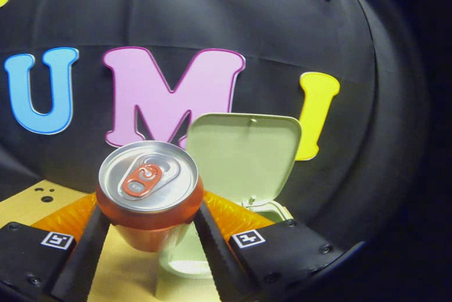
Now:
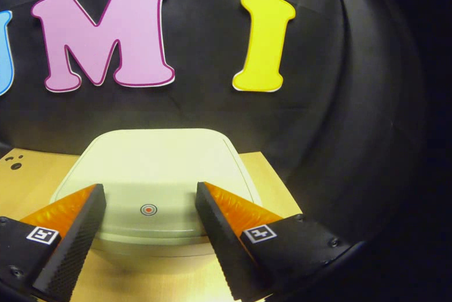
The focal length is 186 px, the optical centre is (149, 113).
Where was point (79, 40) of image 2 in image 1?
[151, 103]
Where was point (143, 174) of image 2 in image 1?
hidden
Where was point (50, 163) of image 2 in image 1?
hidden
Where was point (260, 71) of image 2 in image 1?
[303, 143]
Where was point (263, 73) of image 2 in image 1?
[305, 145]
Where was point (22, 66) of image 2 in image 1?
[81, 113]
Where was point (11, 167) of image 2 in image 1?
[41, 198]
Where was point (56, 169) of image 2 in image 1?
hidden
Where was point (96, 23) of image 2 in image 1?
[171, 90]
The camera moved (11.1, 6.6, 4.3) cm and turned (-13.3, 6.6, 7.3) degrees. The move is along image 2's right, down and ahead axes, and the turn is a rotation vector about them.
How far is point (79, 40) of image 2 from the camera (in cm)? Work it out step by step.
In image 1: (151, 103)
Lens distortion: too large to triangulate
Depth ~ 39.3 cm
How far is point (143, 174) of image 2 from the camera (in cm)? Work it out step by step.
In image 1: hidden, so can't triangulate
Depth ~ 19.1 cm
